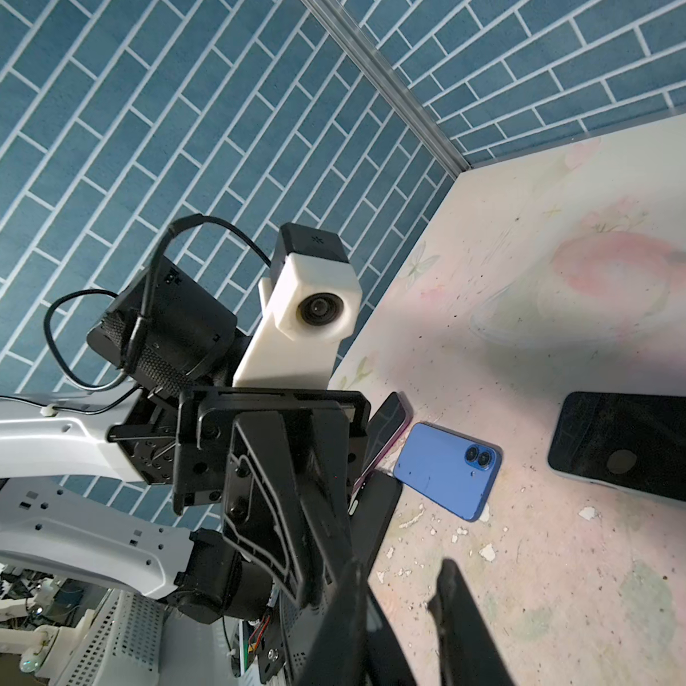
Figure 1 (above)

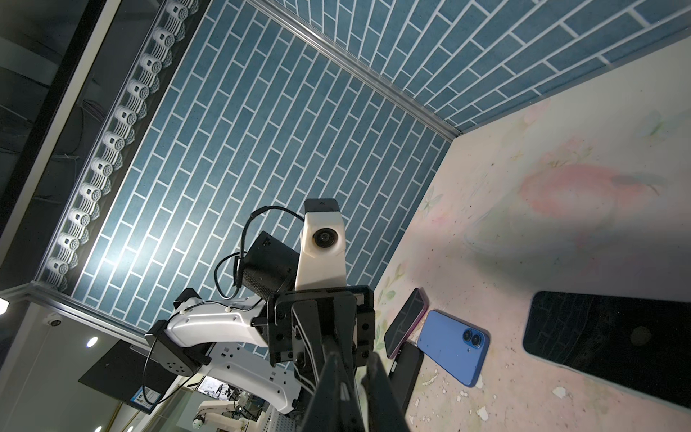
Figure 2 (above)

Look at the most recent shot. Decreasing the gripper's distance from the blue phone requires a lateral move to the right.
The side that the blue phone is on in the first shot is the right.
